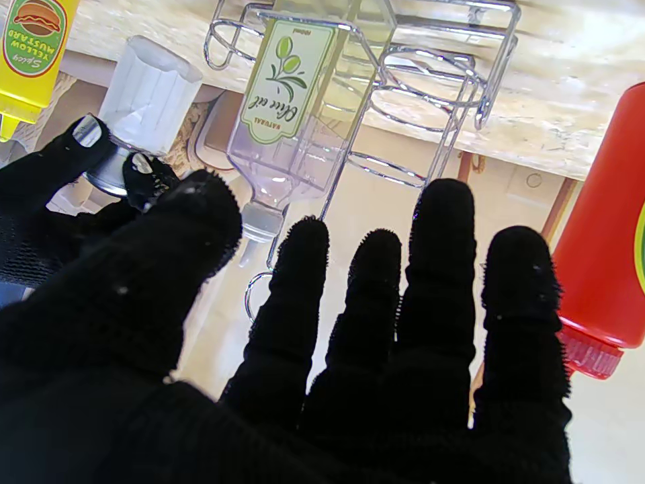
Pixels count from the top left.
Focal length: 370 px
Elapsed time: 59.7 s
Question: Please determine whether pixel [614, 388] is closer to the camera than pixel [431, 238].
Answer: no

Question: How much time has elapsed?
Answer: 59.7 s

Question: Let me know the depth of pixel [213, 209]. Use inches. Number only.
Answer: 3.1

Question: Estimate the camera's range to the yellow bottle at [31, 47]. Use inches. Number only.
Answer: 12.6

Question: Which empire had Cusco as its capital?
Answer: The Inca Empire

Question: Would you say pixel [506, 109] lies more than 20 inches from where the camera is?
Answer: no

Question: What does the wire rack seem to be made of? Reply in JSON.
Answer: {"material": "metal"}

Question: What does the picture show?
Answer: An upside-down view of black-gloved fingers in front of condiment bottles, a clear container and a chrome wire rack on a pale surface.

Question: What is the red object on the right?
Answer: A red squeeze bottle

